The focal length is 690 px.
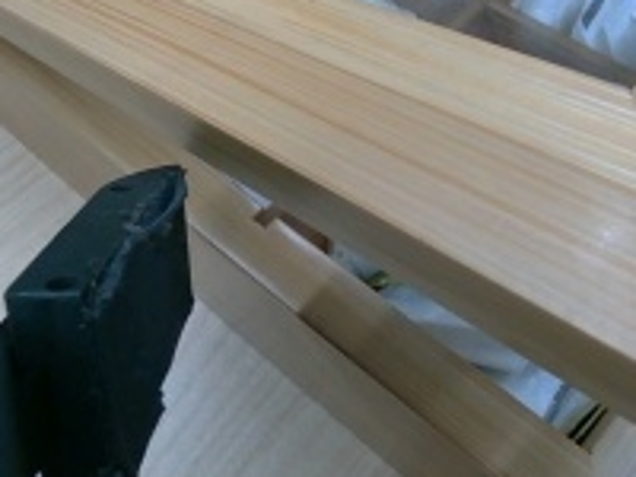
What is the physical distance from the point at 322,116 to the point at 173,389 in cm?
12.6

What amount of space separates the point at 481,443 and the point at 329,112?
56 millimetres

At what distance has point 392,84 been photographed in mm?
85

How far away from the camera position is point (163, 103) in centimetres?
9.5

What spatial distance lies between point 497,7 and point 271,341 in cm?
9.0

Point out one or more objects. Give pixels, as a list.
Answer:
- lid [497, 119]

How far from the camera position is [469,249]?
7.1 cm

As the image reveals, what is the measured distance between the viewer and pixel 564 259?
6.8 centimetres

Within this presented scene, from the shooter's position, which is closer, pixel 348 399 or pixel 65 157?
pixel 348 399

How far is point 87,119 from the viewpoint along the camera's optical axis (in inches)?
5.67

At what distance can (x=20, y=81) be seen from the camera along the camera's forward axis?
16.3 cm

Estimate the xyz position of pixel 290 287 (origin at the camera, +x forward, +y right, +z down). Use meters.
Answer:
(0.119, -0.004, 0.008)

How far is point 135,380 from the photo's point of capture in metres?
0.09

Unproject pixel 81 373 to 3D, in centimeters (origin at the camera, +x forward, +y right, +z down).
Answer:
(7.7, -2.6, 1.5)

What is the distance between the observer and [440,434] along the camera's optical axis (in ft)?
0.35

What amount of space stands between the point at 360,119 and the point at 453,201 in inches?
0.66

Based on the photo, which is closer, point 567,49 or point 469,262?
point 469,262
